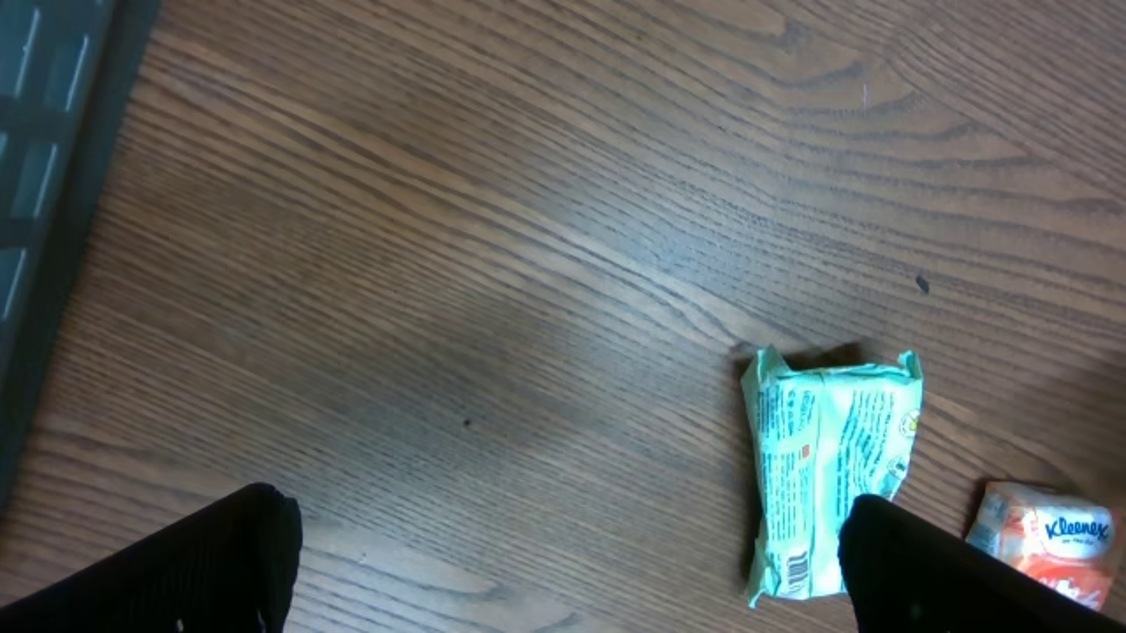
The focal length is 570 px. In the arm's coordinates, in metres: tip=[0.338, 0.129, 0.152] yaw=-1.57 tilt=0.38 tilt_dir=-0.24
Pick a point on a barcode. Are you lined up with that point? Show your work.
Barcode: at (799, 561)
Going straight down, the gripper lands at: (529, 362)
Gap right in the image ≈ 0.119 m
Gap up in the image ≈ -0.087 m
Image right, in the arm's axes = (cos(yaw), sin(yaw)) = (cos(-1.57), sin(-1.57)) = (0.001, -1.000)
Image up, in the arm's axes = (-sin(yaw), cos(yaw)) = (1.000, 0.001)
Move = gap right × image right + gap up × image up = 0.119 × (0.001, -1.000) + (-0.087) × (1.000, 0.001) = (-0.087, -0.119) m
New position = tip + move = (0.338, 0.129) + (-0.087, -0.119) = (0.251, 0.010) m
Length of the move = √((-0.087)² + (-0.119)²) = 0.147 m
Lined up (within 0.02 m)? 0.147 ≥ 0.02, so no
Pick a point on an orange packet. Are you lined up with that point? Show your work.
Orange packet: at (1042, 530)
Going straight down, the gripper lands at: (529, 362)
Gap right in the image ≈ 0.239 m
Gap up in the image ≈ -0.079 m
Image right, in the arm's axes = (cos(yaw), sin(yaw)) = (cos(-1.57), sin(-1.57)) = (0.001, -1.000)
Image up, in the arm's axes = (-sin(yaw), cos(yaw)) = (1.000, 0.001)
Move = gap right × image right + gap up × image up = 0.239 × (0.001, -1.000) + (-0.079) × (1.000, 0.001) = (-0.079, -0.239) m
New position = tip + move = (0.338, 0.129) + (-0.079, -0.239) = (0.259, -0.110) m
Length of the move = √((-0.079)² + (-0.239)²) = 0.252 m
Lined up (within 0.02 m)? 0.252 ≥ 0.02, so no
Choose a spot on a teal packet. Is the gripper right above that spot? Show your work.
Teal packet: at (834, 415)
Going straight down, the gripper lands at: (529, 362)
Gap right in the image ≈ 0.127 m
Gap up in the image ≈ -0.019 m
Image right, in the arm's axes = (cos(yaw), sin(yaw)) = (cos(-1.57), sin(-1.57)) = (0.001, -1.000)
Image up, in the arm's axes = (-sin(yaw), cos(yaw)) = (1.000, 0.001)
Move = gap right × image right + gap up × image up = 0.127 × (0.001, -1.000) + (-0.019) × (1.000, 0.001) = (-0.019, -0.127) m
New position = tip + move = (0.338, 0.129) + (-0.019, -0.127) = (0.319, 0.002) m
Length of the move = √((-0.019)² + (-0.127)²) = 0.128 m
Lined up (within 0.02 m)? 0.128 ≥ 0.02, so no
